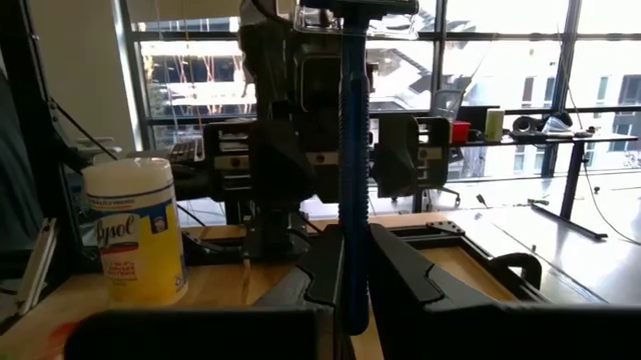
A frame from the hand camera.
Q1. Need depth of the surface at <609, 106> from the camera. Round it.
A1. 3.73 m

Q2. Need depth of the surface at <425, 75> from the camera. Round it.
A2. 3.49 m

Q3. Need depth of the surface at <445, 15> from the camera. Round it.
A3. 3.36 m

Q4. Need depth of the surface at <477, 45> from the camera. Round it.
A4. 3.45 m

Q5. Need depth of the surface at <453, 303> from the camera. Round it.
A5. 0.06 m

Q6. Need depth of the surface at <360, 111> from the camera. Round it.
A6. 0.10 m

